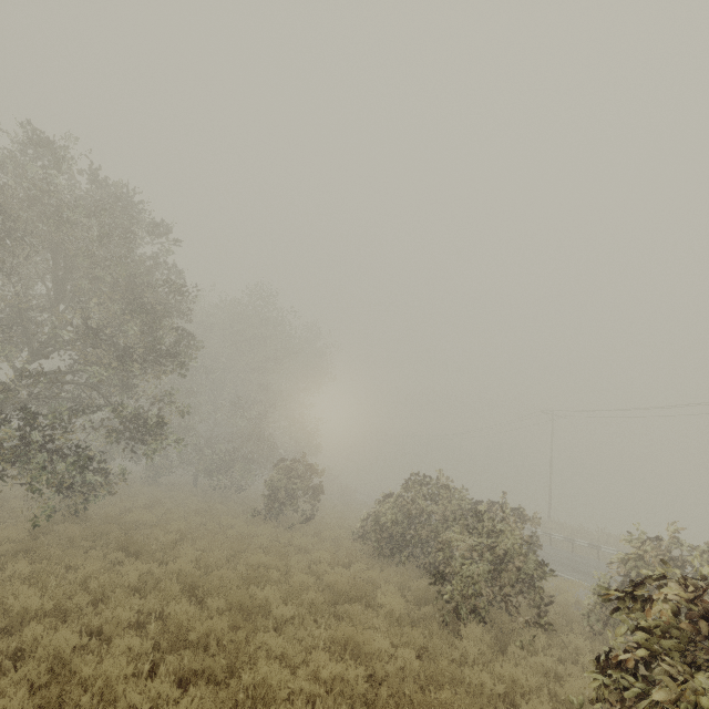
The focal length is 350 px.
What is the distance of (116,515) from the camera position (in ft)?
41.7

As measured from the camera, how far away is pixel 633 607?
3.96 meters

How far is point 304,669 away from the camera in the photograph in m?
5.25

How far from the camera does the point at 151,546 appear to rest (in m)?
10.7

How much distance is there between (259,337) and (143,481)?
13.4 m

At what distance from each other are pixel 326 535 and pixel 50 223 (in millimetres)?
15249

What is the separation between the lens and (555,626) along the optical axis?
28.8 feet

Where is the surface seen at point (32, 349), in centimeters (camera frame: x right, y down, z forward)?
(-1093, -17, 1204)

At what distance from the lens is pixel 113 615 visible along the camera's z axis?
20.2 ft

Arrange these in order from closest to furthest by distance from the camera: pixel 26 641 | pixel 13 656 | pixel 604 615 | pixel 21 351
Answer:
pixel 26 641 → pixel 13 656 → pixel 604 615 → pixel 21 351

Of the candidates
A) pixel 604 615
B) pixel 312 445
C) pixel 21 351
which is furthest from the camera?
pixel 312 445

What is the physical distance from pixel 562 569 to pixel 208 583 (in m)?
16.5

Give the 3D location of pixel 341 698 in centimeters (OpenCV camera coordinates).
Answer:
(-18, 491, 506)

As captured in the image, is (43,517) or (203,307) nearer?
(43,517)

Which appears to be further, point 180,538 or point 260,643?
point 180,538

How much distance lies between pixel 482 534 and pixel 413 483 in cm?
378

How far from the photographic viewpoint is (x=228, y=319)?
89.0 ft

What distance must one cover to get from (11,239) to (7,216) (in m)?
0.67

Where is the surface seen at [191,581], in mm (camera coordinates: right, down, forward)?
(-3706, 5137, 8039)

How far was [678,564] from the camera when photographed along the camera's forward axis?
26.0 feet

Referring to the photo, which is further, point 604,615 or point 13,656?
point 604,615

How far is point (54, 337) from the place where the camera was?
37.8ft

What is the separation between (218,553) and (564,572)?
50.3 feet
